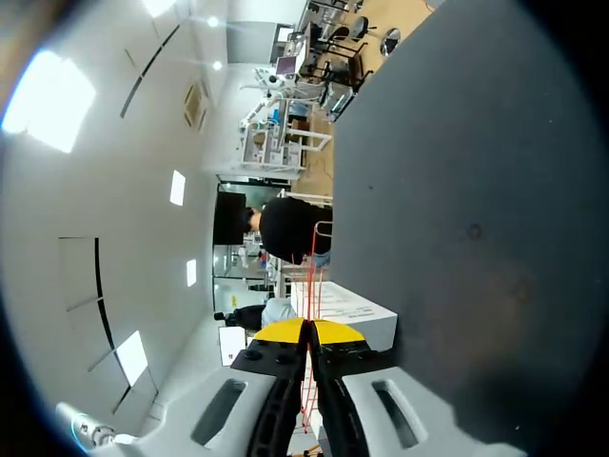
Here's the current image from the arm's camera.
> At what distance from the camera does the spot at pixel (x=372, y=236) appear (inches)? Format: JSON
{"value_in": 14.0}
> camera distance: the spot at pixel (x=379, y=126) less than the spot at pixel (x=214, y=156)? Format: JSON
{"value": true}
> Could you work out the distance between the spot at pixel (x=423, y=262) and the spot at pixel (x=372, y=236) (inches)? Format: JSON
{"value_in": 5.3}
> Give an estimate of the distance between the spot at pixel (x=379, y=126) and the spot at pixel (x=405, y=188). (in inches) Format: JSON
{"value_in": 6.0}
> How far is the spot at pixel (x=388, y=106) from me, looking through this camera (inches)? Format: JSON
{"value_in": 11.5}
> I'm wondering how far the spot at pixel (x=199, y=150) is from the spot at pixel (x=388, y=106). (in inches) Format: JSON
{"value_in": 190.8}
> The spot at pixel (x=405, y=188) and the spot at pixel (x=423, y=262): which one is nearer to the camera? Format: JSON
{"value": "spot at pixel (x=423, y=262)"}
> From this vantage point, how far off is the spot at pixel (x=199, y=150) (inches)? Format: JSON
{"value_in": 154.3}
